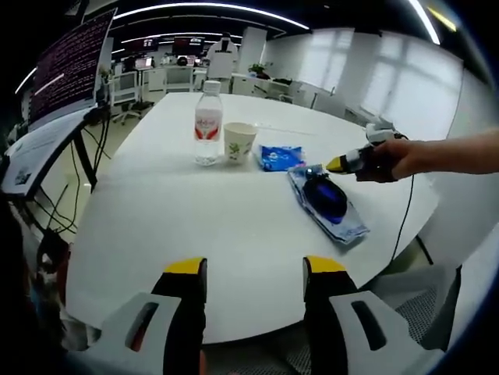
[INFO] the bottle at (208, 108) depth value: 27.1 centimetres
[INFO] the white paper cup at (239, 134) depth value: 31.9 centimetres
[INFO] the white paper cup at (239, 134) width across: 5.8 centimetres
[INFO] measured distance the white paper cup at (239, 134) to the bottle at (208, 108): 8.2 centimetres
